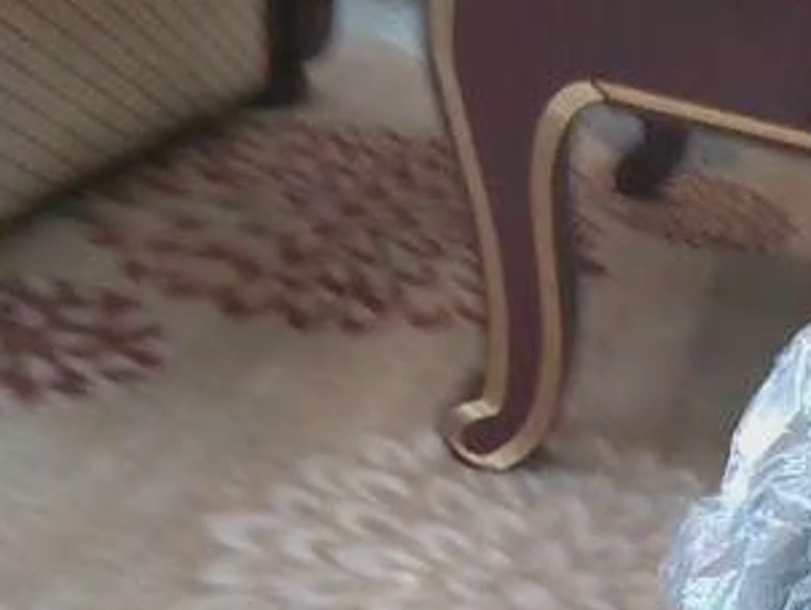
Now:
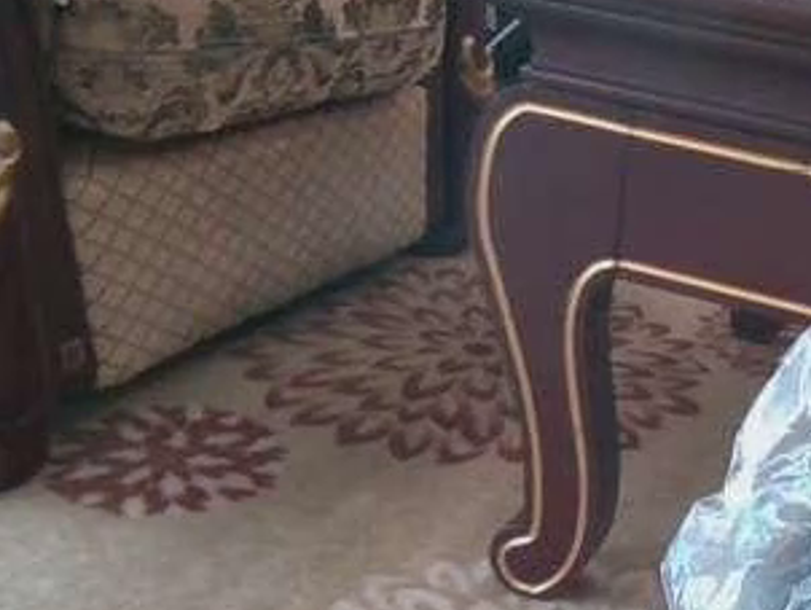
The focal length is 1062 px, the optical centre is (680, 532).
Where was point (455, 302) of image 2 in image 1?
[308, 158]
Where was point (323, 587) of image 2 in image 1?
[257, 473]
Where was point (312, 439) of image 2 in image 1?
[193, 311]
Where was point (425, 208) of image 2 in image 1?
[263, 50]
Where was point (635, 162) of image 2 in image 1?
out of view
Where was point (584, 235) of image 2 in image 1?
[561, 56]
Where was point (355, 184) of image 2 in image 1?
[189, 15]
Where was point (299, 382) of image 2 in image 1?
[156, 248]
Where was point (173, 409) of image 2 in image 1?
[9, 282]
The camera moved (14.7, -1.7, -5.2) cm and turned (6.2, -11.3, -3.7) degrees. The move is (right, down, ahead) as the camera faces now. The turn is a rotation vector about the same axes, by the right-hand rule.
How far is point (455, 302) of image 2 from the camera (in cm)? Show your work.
Match in image 1: (308, 158)
Lens distortion: small
With the camera's turn undone = (308, 158) rotated by (-6.2, 11.3, 3.7) degrees = (558, 282)
Disparity in x = 558 − 455 = 103 px
Pixels from centre = 558 − 680 = -122 px
Depth = (focal length × move right − pixels from centre × move ahead) / disparity = (1062 × 14.7 − (-122) × (-5.2)) / 103 = (15611.4 − 634.4) / 103 = 14977 / 103 = 145.4 cm
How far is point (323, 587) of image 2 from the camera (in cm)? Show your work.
Match in image 1: (257, 473)
Lens distortion: small
With the camera's turn undone = (257, 473) rotated by (-6.2, 11.3, 3.7) degrees = (486, 569)
Disparity in x = 486 − 323 = 163 px
Pixels from centre = 486 − 680 = -194 px
Depth = (focal length × move right − pixels from centre × move ahead) / disparity = (1062 × 14.7 − (-194) × (-5.2)) / 163 = (15611.4 − 1008.8) / 163 = 14602.6 / 163 = 89.6 cm
